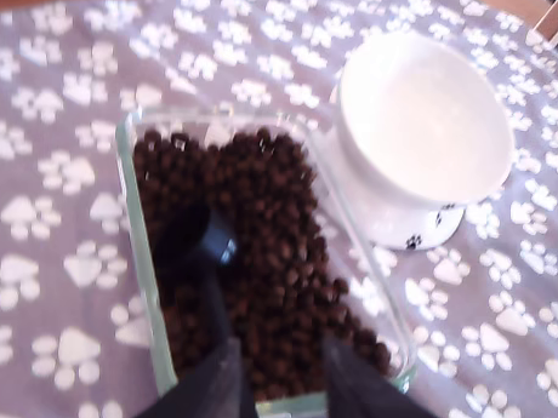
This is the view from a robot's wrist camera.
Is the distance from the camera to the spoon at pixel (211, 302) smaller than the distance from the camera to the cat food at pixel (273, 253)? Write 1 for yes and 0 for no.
1
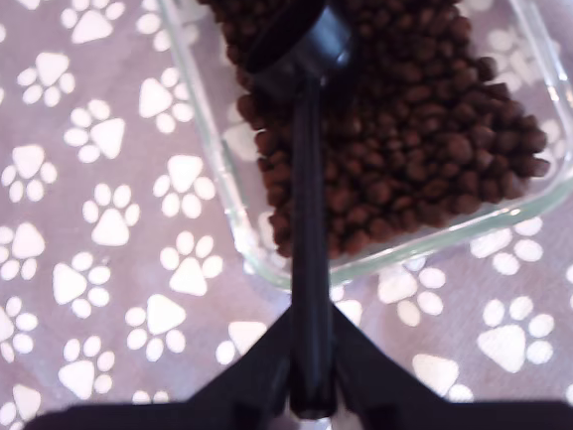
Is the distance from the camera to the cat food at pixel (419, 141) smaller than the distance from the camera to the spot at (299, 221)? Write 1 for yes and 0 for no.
0
